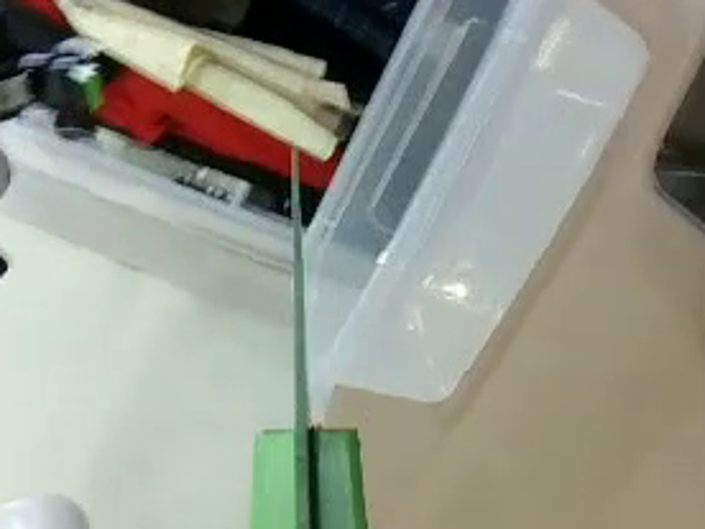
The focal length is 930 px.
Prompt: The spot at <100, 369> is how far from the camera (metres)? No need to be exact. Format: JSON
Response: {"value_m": 1.9}

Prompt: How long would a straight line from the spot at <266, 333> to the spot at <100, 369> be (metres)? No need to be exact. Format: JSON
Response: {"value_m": 0.4}

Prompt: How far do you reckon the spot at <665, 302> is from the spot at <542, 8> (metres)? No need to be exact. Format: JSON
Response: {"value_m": 0.2}

